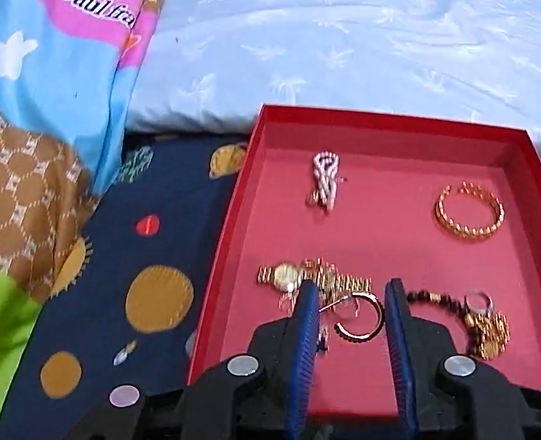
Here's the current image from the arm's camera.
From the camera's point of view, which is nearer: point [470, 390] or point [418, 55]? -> point [470, 390]
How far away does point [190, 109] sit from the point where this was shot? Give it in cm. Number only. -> 35.2
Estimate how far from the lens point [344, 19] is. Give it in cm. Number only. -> 46.0
